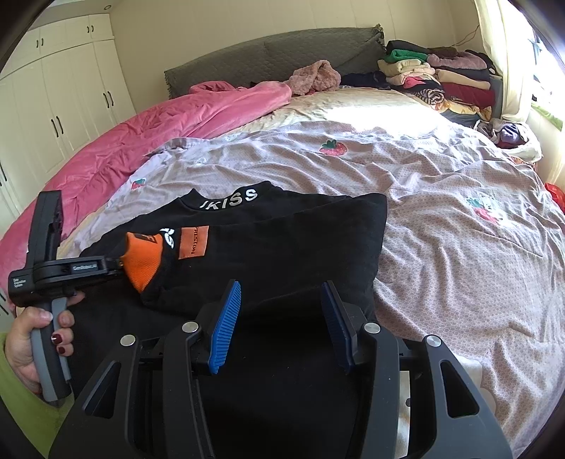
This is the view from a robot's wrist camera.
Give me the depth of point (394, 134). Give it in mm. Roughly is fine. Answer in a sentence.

It's roughly 427 mm from the lens.

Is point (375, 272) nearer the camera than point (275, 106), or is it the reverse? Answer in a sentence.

That's point (375, 272).

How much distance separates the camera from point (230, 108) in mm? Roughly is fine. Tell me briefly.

808 mm from the camera.

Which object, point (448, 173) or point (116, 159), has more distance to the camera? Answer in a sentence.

Point (116, 159) sits farther back.

